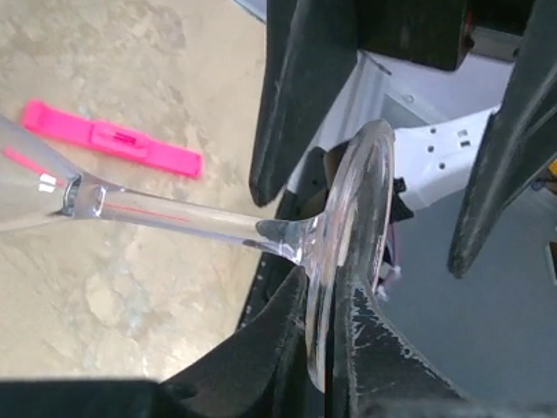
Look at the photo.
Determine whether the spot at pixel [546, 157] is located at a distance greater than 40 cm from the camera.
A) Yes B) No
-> B
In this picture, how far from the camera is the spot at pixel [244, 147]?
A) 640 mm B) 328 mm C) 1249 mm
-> A
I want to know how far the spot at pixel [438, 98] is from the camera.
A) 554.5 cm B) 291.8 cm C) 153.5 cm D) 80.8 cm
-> D
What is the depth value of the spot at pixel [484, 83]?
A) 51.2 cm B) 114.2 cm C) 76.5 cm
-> C
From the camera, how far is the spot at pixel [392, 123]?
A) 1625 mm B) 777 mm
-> B
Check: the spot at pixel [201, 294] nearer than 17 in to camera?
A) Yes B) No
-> B
